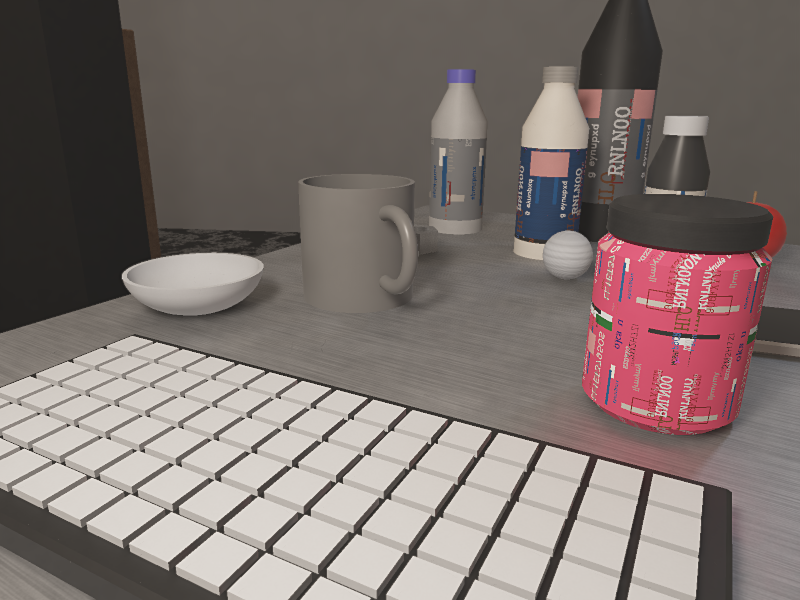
Where along the depth axis is the ball at pixel (567, 255), counting from the camera?
47.4 centimeters
Please report the distance between the lens and the bottle at pixel (458, 158).
62.9 centimeters
Next: depth of the spot at (385, 425) minus depth of the keyboard at pixel (325, 494).
3.8 centimeters
Tell me the distance from the camera to the spot at (775, 416).
28.5 centimeters
is the spot at (298, 563) nearer to camera compared to the spot at (707, 199)
yep
For this photo, is the spot at (106, 544) or the spot at (790, 8) closer to the camera?
the spot at (106, 544)
How far from the bottle at pixel (458, 158) is the keyboard at pixel (325, 494)?
48.3 centimeters
